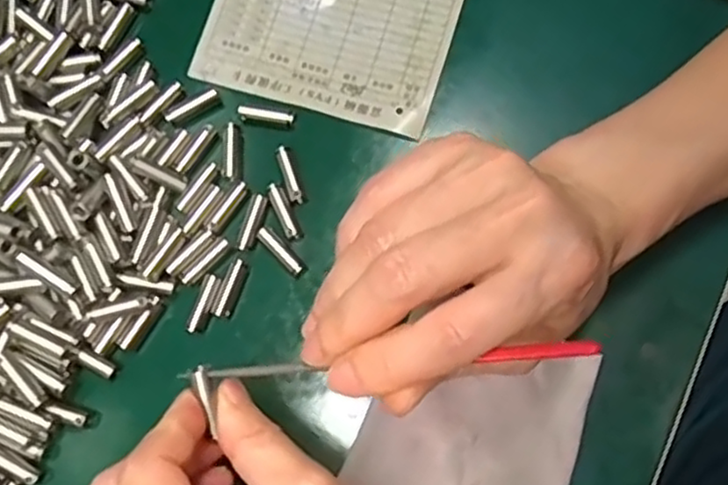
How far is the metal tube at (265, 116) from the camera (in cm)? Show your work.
Opposite edges: (237, 112), (294, 121)
Physical span ≈ 2.6 cm
Apparent span = √((294 − 237)² + (121 − 112)²) = 58 px
Focal length ≈ 700 px
Distance = focal length × physical span / apparent span = 700 × 2.6 / 58 = 31.4 cm
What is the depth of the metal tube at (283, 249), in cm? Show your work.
Opposite edges: (259, 229), (302, 273)
Physical span ≈ 2.6 cm
Apparent span = √((302 − 259)² + (273 − 229)²) = 62 px
Distance = focal length × physical span / apparent span = 700 × 2.6 / 62 = 29.4 cm
